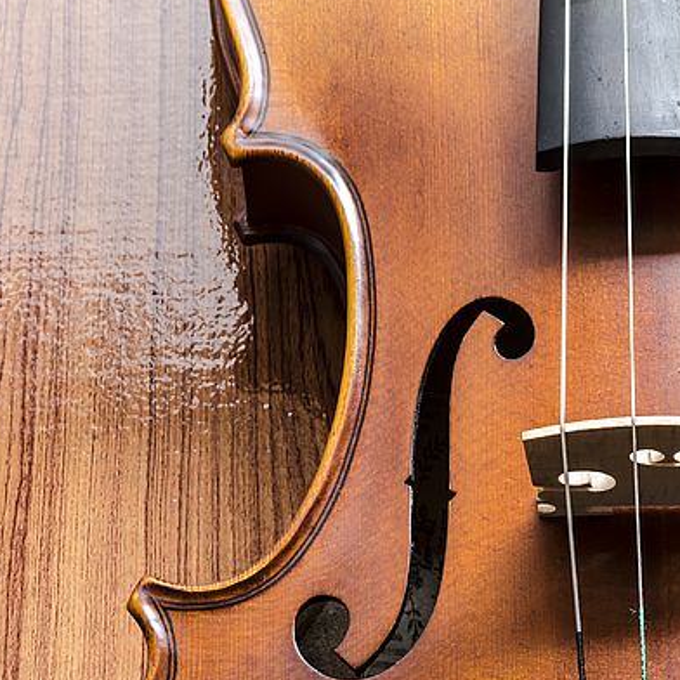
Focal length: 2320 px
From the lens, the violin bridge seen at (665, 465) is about 355 mm away.
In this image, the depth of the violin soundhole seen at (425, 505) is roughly 372 mm.
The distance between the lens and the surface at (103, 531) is 442 mm.
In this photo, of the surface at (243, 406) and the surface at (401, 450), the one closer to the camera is the surface at (401, 450).
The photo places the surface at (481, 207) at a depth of 394 mm.
